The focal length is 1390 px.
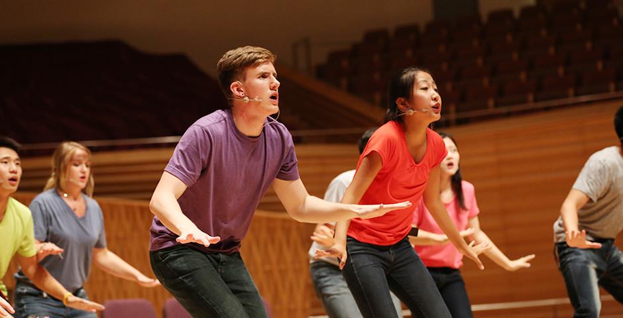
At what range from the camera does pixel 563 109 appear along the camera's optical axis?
1440 cm

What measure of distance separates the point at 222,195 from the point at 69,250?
9.40ft

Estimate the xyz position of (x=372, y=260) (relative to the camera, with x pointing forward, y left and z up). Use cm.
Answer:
(586, -25, -42)

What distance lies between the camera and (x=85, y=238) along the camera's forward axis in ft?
25.5

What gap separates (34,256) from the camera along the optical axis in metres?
7.19

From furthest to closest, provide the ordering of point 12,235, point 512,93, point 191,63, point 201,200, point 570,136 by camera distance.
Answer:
1. point 191,63
2. point 512,93
3. point 570,136
4. point 12,235
5. point 201,200

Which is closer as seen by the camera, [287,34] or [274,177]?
[274,177]

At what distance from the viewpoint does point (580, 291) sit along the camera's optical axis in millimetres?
7268

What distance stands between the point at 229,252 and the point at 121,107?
13.7m

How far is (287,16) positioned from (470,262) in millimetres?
9441

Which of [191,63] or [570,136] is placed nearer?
[570,136]

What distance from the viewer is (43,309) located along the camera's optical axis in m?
7.30

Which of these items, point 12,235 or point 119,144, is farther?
point 119,144

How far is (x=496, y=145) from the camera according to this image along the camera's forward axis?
47.2 feet

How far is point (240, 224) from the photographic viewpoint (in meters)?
5.12

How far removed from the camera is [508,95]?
1640 cm

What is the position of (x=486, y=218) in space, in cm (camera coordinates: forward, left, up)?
(1411, -177, -60)

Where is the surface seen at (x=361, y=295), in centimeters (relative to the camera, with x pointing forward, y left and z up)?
(578, -21, -57)

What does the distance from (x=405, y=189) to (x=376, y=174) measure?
21cm

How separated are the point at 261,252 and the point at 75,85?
305 inches

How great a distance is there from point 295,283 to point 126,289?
1.54 m

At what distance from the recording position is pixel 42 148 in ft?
47.6

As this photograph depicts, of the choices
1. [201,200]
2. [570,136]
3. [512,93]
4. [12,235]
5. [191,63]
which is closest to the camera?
[201,200]
